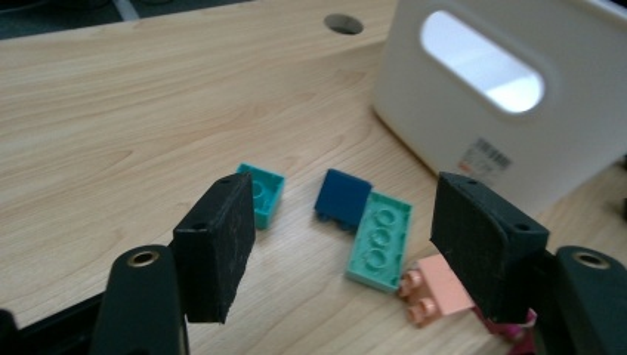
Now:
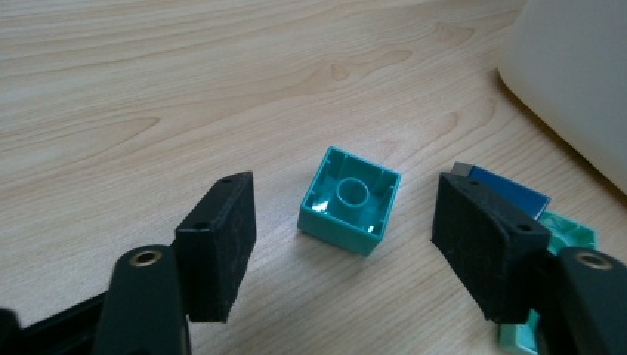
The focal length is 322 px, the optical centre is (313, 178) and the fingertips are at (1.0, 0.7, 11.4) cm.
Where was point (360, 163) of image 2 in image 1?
[259, 171]
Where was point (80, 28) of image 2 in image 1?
[72, 91]
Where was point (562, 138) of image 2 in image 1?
[411, 150]
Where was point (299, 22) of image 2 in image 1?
[233, 76]
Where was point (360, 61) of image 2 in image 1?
[276, 102]
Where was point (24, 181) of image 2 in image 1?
[42, 196]
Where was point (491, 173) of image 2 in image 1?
[342, 173]
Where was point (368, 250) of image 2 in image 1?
[264, 224]
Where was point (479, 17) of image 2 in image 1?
[371, 63]
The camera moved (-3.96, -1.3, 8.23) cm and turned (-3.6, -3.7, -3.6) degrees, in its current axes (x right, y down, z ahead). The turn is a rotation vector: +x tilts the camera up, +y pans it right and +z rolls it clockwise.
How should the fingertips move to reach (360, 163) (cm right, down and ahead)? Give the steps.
Same point in image 1: (259, 171)
Lens distortion: small
With the camera's turn undone = (259, 171) rotated by (3.6, 3.7, 3.6) degrees = (281, 148)
Disparity in x = 281 - 360 = -79 px
Pixels from centre = 281 - 313 = -32 px
Depth = (focal length · move right - pixels from centre · move ahead) / disparity = (322 · (-3.96) - (-32) · 8.23) / (-79) = (-1275.12 - (-263.36)) / (-79) = -1011.76 / (-79) = 12.8 cm
Right of the camera = (x - centre x) · depth / focal length = (360 - 313) · 12.8 / 322 = 1.9 cm
Down from the camera = (y - centre y) · depth / focal length = (163 - 178) · 12.8 / 322 = -0.6 cm
Offset = (right, down, depth) - fingertips = (1.9, -0.6, 12.8) - (1.0, 0.7, 11.4) = (0.9, -1.3, 1.4) cm
Between the fingers? no
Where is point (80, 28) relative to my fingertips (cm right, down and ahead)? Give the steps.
Same point in image 1: (72, 91)
Lens distortion: small
With the camera's turn undone = (72, 91) rotated by (3.6, 3.7, 3.6) degrees = (105, 59)
Disparity in y = 59 - 28 = 31 px
Pixels from centre = 59 - 178 = -119 px
Depth = (focal length · move down - pixels from centre · move ahead) / disparity = (322 · (-1.3) - (-119) · 8.23) / 31 = (-418.6 - (-979.37)) / 31 = 560.77 / 31 = 18.1 cm
Right of the camera ≈ -13.3 cm
Down from the camera ≈ -8.5 cm
Offset = (right, down, depth) - fingertips = (-13.3, -8.5, 18.1) - (1.0, 0.7, 11.4) = (-14.3, -9.2, 6.7) cm
Between the fingers? no
